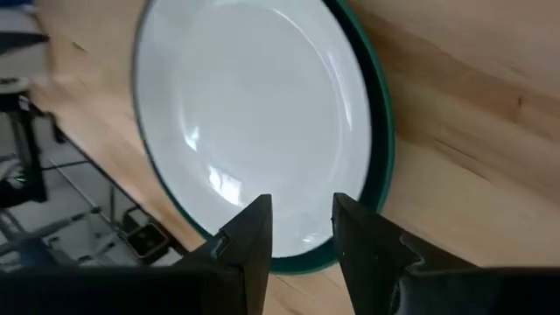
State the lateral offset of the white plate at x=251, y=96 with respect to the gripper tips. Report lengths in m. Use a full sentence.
Compared with the fingertips, the white plate at x=251, y=96 sits off to the side by 0.035 m left.

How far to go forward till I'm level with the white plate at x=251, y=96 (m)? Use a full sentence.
To be level with the white plate at x=251, y=96, the gripper must still advance 0.150 m.

